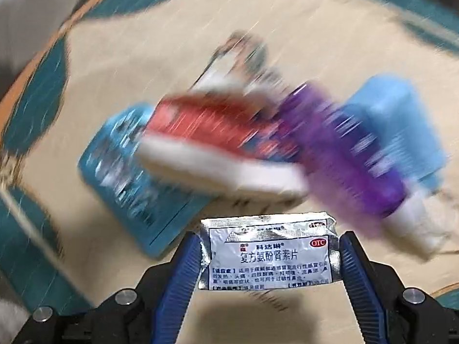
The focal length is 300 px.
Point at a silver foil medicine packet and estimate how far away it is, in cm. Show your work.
Location: (269, 256)
Opposite edges: (265, 215), (270, 291)
Apparent span = √((270 - 265)² + (291 - 215)²) = 76 px
Actual span ≈ 3.0 cm
Depth = focal length × actual span / apparent span = 300 × 3.0 / 76 = 11.8 cm
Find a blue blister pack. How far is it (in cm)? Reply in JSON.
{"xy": [128, 179], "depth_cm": 17.5}
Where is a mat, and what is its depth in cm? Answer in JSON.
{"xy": [371, 9], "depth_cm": 23.6}
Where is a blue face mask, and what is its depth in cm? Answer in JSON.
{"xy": [400, 121], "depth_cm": 17.0}
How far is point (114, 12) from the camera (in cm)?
24.9
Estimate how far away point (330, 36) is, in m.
0.23
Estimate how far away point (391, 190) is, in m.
0.15
